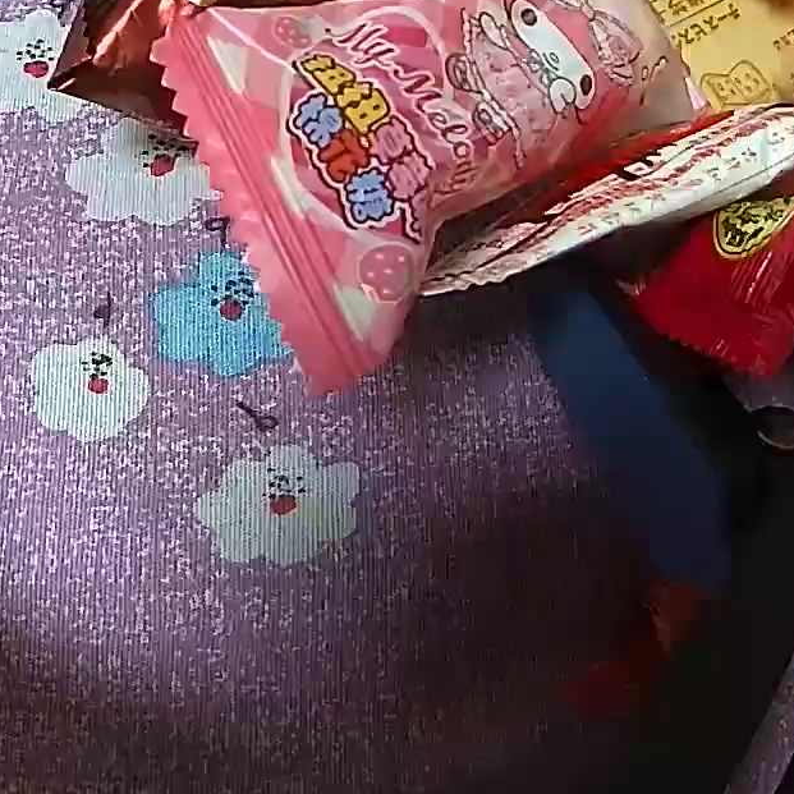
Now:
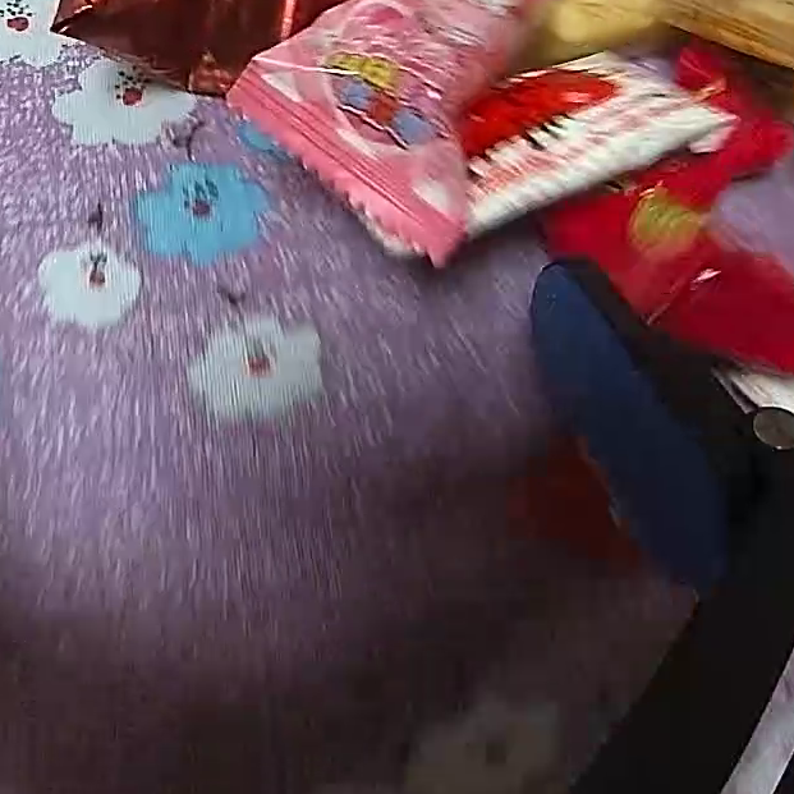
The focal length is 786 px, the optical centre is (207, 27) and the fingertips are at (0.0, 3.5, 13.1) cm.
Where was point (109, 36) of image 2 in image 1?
[120, 94]
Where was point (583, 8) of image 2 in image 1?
[707, 80]
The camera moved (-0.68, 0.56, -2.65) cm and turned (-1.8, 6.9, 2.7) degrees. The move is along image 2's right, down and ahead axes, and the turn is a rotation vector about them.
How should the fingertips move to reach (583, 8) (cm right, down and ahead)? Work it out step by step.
In image 1: (707, 80)
Lens distortion: too large to triangulate
Depth ≈ 16.0 cm
Right of the camera ≈ 8.3 cm
Down from the camera ≈ -0.4 cm
From the fingertips = (right, down, depth) - fingertips = (8.3, -0.4, 16.0) - (0.0, 3.5, 13.1) = (8.3, -3.9, 2.9) cm
Between the fingers? no
